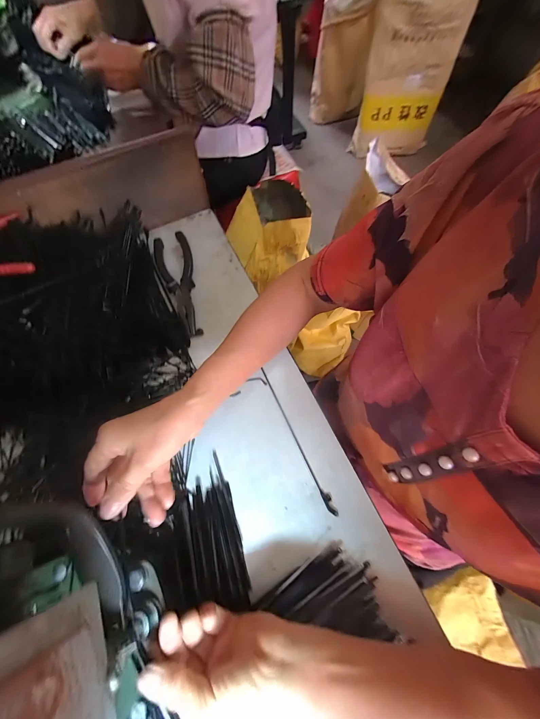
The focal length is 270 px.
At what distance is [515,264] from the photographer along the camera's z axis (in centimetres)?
15.8

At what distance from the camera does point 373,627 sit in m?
0.244

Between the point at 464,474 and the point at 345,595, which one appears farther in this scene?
the point at 345,595

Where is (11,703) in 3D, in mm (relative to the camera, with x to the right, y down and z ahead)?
(-89, 119, 94)

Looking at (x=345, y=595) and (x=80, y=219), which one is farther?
(x=80, y=219)

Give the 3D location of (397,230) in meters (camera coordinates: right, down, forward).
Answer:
(0.104, -0.105, 0.221)

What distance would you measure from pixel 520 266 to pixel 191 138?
439 mm

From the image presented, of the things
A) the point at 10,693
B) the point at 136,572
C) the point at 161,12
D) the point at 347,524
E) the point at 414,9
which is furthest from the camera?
the point at 414,9

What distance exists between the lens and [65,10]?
63.2cm

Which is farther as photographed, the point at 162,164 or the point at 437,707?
the point at 162,164

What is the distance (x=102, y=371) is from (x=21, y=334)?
0.278ft

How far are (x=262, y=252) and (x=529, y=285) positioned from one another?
18.84 inches

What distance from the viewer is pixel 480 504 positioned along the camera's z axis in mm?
196

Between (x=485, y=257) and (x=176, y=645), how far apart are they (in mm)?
349

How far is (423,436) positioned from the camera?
0.735 feet

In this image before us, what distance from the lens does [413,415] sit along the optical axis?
0.228m

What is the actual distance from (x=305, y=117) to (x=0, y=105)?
2.155 metres

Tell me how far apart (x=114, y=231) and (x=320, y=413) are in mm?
425

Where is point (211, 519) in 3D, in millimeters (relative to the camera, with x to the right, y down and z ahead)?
(-63, 173, 292)

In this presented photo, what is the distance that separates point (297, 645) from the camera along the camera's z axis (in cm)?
19.2

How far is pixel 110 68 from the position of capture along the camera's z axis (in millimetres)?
564

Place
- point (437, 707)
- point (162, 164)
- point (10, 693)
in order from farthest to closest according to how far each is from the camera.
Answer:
point (162, 164)
point (437, 707)
point (10, 693)

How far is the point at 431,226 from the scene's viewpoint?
196mm
